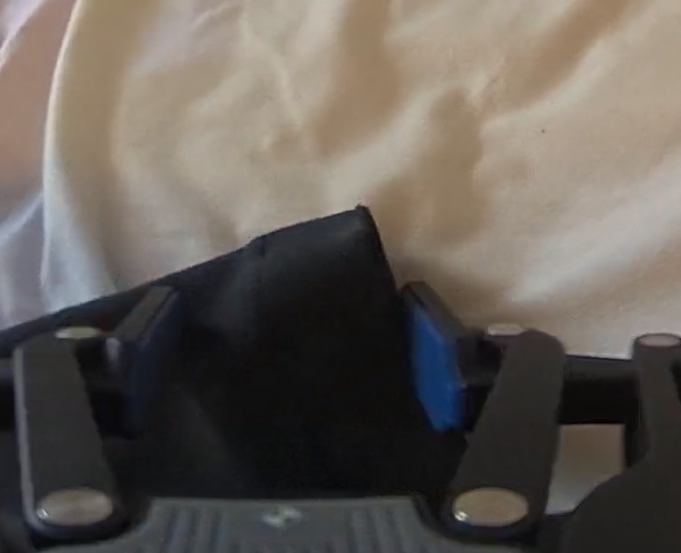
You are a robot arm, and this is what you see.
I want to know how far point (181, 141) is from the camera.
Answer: 21.6cm
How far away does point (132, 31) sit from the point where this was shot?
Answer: 25.6cm
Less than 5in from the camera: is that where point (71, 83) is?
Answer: nope
